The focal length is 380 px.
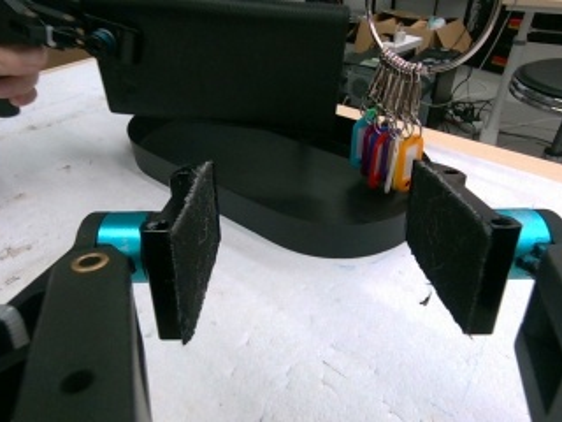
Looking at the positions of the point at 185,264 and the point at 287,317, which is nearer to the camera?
the point at 185,264

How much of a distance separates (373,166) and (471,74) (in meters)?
2.477

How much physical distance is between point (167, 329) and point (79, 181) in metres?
0.308

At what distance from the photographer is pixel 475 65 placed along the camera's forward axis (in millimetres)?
2400

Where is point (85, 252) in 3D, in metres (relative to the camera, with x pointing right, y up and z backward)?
(-0.039, -0.008, -0.075)

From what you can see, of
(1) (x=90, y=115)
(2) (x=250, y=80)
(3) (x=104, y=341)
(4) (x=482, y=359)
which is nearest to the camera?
(3) (x=104, y=341)

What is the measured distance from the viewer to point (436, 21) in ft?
7.353

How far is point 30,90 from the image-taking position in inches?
12.16

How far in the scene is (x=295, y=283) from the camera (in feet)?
0.794

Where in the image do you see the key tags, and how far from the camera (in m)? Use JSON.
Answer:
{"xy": [385, 153], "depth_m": 0.282}

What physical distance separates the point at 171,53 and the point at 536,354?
28.5 centimetres

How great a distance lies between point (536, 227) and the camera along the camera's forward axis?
0.269ft

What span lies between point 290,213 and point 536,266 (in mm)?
222

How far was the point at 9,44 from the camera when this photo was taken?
0.262 m

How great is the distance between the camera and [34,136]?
416mm

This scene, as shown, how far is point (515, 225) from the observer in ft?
0.238

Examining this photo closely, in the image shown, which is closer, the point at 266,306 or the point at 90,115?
the point at 266,306

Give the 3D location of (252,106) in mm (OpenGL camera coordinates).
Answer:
(-22, 81, -296)
